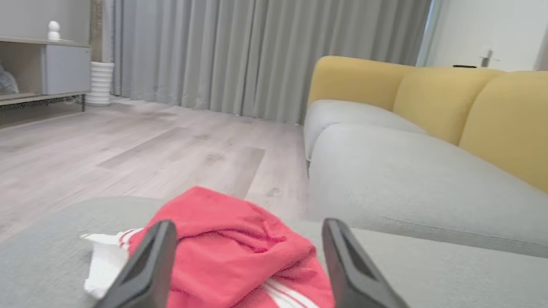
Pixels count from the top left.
Report the point-to-point distance between the surface at (172, 101) and the surface at (0, 46).
A: 6.00 m
B: 3.19 m
C: 1.70 m

C

Report the point-to-point distance between the surface at (503, 154) and the surface at (320, 195).
A: 3.29 m
B: 1.54 m
C: 7.04 m
D: 0.72 m

D

Report the point-to-point distance between the surface at (54, 272) and the surface at (423, 77).
A: 3.88 m
B: 6.30 m
C: 1.47 m
D: 2.39 m

D

Camera distance of the surface at (54, 272)?
A: 0.16 m
B: 0.30 m

B

